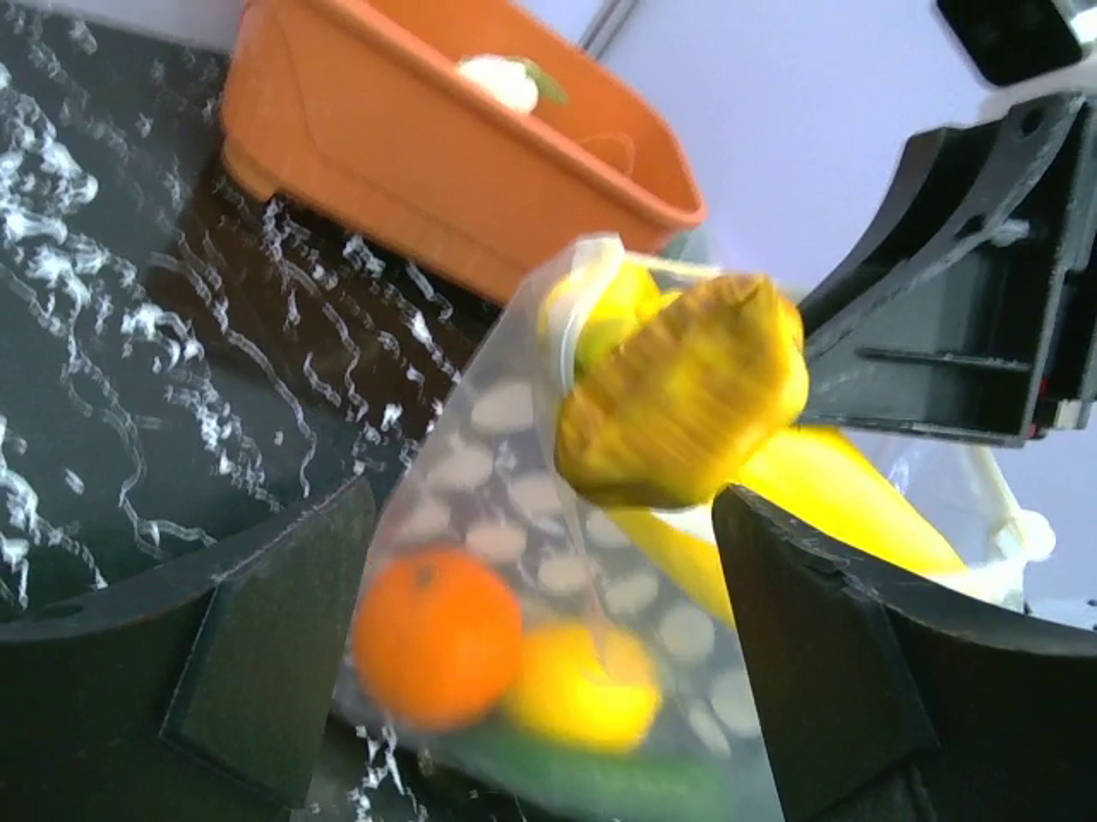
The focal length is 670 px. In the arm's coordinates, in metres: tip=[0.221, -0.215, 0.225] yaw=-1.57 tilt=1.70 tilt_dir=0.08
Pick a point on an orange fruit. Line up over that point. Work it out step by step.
Orange fruit: at (436, 632)
Where the gripper would land: (542, 503)
Error right in the image ≈ 0.031 m (as if seen from straight overhead; perspective puts the point's pixel left of the landing spot)
Error up in the image ≈ 0.040 m (as if seen from straight overhead; perspective puts the point's pixel below the landing spot)
Image right, in the arm's axes = (cos(yaw), sin(yaw)) = (cos(-1.57), sin(-1.57)) = (0.001, -1.000)
Image up, in the arm's axes = (-sin(yaw), cos(yaw)) = (1.000, 0.001)
Move = error right × image right + error up × image up = 0.031 × (0.001, -1.000) + 0.040 × (1.000, 0.001) = (0.040, -0.031) m
New position = tip + move = (0.221, -0.215) + (0.040, -0.031) = (0.261, -0.246) m
Length of the move = √(0.040² + (-0.031)²) = 0.051 m
Already lined up (within 0.02 m)? 0.051 ≥ 0.02, so no
